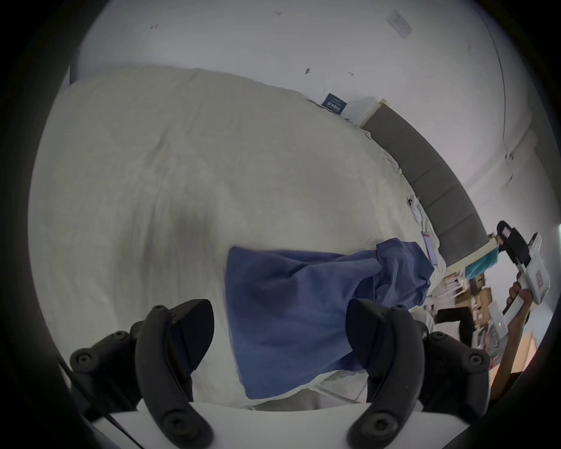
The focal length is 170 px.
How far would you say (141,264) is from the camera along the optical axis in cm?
12.8

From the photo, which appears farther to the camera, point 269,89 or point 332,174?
point 269,89

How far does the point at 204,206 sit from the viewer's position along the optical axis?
0.644 ft

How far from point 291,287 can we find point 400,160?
1044 millimetres

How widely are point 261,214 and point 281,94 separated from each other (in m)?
0.738

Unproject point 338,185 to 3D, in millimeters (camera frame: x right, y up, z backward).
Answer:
(137, 94, -376)

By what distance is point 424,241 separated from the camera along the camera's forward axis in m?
0.558

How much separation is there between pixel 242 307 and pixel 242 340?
37 mm

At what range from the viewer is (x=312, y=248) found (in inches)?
9.80

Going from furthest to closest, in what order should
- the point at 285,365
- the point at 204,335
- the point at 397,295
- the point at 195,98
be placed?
the point at 195,98 → the point at 397,295 → the point at 285,365 → the point at 204,335

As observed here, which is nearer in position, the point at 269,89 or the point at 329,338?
the point at 329,338

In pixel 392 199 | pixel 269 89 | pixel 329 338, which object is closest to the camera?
pixel 329 338

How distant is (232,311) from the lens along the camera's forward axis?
15.5 cm

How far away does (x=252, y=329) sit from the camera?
154 millimetres

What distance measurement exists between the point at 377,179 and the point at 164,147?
0.653 metres

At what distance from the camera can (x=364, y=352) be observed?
6.6 centimetres

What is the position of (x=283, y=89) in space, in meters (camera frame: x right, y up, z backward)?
(0.014, 0.782, -0.749)

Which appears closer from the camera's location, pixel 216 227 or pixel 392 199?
pixel 216 227

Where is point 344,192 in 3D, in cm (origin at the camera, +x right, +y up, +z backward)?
(15.1, 7.7, -37.5)

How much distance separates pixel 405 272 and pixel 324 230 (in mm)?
194

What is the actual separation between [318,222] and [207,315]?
0.758ft

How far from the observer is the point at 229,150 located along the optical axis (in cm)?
26.7

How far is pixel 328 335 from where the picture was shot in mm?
180
